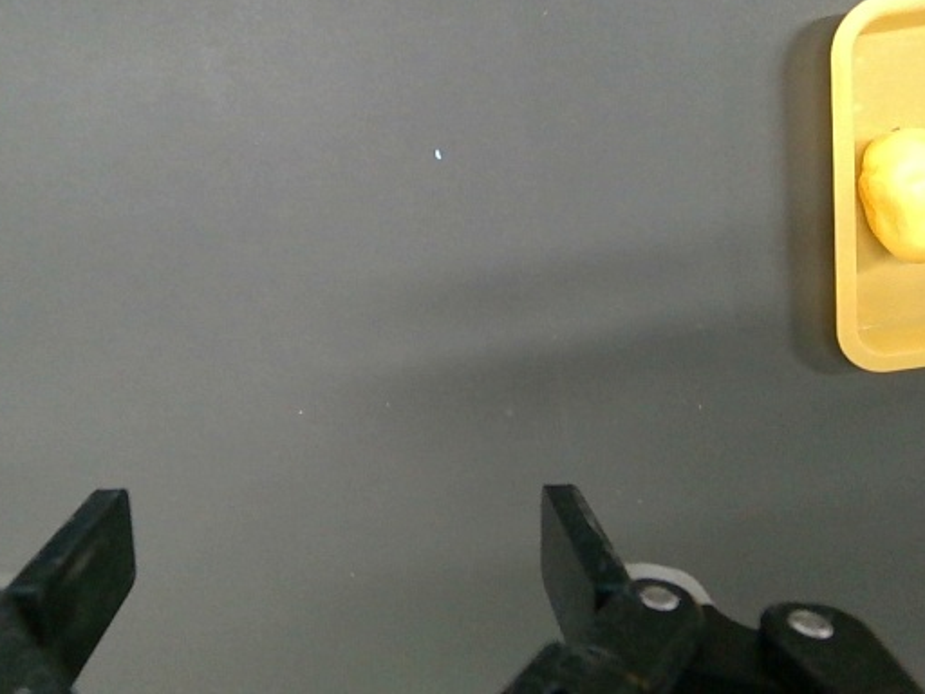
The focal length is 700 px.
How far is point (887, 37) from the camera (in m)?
0.482
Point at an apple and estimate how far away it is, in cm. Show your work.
Position in the image: (909, 165)
Edge pixels: (906, 129), (906, 261)
Apparent size = 261 - 129 = 132 px
Actual size: about 9.0 cm
Distance from the camera = focal length * actual size / apparent size = 700 * 9.0 / 132 = 47.7 cm
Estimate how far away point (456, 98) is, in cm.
49.3
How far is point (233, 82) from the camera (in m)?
0.491
